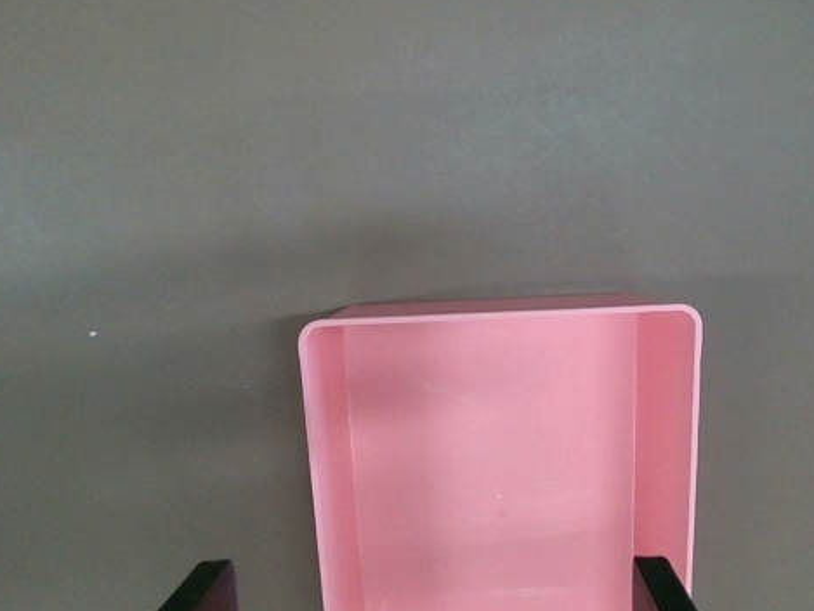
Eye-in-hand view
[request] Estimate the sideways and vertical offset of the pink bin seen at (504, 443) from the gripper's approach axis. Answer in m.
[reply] The gripper should go 0.033 meters right and 0.071 meters down.
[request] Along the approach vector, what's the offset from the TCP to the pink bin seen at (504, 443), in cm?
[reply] 34.5 centimeters more.
